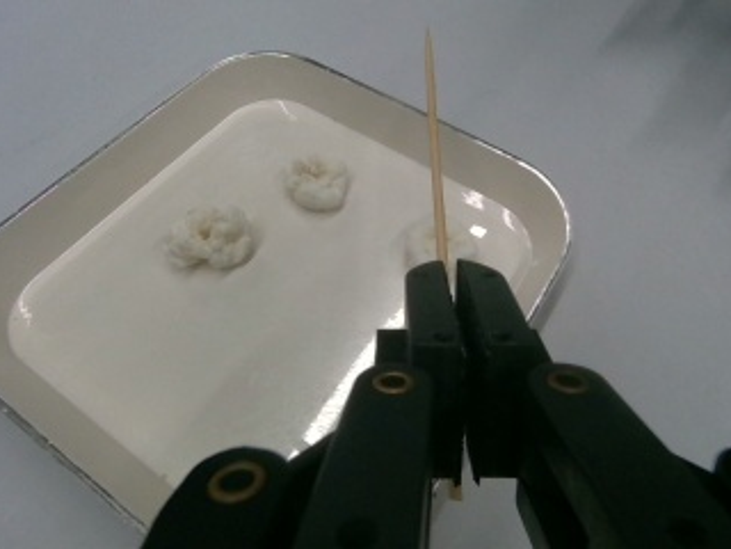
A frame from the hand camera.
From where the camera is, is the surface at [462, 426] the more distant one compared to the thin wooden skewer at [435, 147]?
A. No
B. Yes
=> A
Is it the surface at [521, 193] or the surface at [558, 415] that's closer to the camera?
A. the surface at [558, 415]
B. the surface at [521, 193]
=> A
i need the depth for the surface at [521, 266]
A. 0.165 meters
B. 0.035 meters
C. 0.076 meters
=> A
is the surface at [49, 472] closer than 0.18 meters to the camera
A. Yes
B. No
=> A
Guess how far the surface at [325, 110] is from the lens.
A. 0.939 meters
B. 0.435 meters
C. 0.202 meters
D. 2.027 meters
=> C
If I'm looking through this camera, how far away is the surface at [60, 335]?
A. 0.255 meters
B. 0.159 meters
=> B
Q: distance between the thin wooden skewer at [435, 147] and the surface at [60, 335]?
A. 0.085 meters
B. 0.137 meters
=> B
